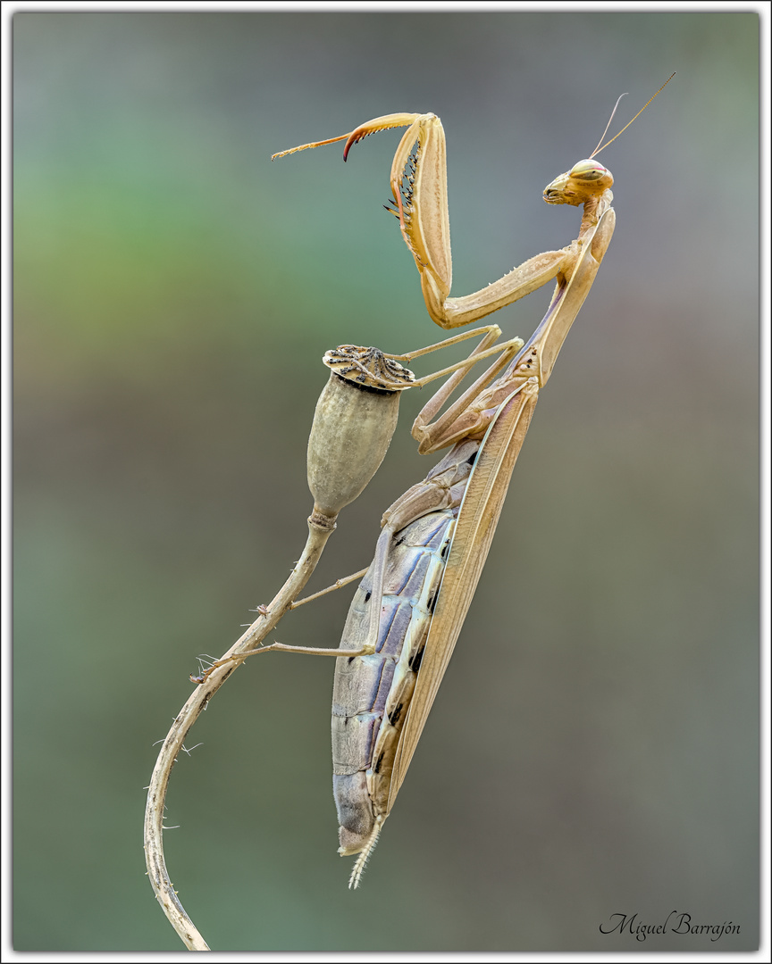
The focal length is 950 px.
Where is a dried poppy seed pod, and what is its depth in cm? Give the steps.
Location: (352, 426)
Opposite edges: (322, 525), (375, 349)
Apparent span = √((375 - 322)² + (525 - 349)²) = 184 px
Actual span ≈ 1.6 cm
Distance from the camera = focal length × actual span / apparent span = 950 × 1.6 / 184 = 8.3 cm
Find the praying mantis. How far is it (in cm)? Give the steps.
Location: (453, 489)
Opposite edges: (354, 882), (655, 95)
Apparent span = √((655 - 354)² + (882 - 95)²) = 843 px
Actual span ≈ 8.0 cm
Distance from the camera = focal length × actual span / apparent span = 950 × 8.0 / 843 = 9.0 cm
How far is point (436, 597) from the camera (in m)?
0.09
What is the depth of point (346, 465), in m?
0.09
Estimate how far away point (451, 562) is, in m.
0.09
